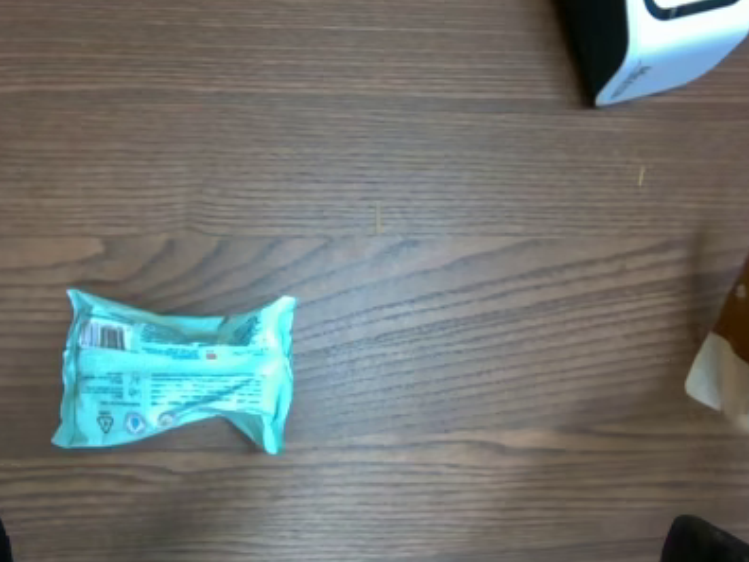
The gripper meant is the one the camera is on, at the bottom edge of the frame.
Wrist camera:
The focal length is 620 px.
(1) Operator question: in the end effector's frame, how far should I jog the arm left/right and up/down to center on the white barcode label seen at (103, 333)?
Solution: 11.7 cm left / 7.0 cm down
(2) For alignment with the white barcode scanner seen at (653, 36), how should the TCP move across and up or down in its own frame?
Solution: 18.6 cm right / 7.1 cm up
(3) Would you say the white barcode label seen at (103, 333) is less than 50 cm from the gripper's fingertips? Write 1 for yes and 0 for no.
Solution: 1
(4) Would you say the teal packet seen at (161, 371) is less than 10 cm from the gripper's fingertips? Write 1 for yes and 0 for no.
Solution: 0
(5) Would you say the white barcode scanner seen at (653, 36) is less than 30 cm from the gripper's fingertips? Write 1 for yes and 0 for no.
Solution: 0
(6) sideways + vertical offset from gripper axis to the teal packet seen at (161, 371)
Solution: 8.6 cm left / 8.6 cm down
